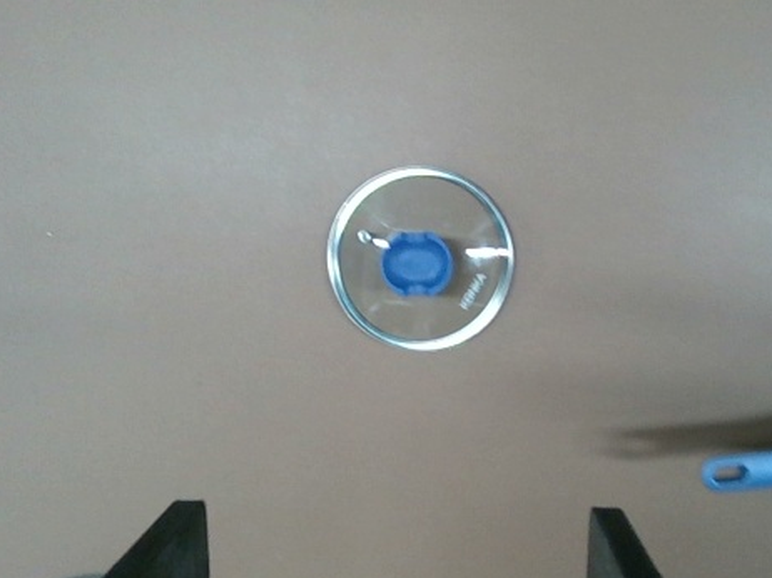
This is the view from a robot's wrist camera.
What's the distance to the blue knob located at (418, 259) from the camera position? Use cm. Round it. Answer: 56 cm, roughly.
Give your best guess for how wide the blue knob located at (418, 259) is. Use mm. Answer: About 61 mm across.
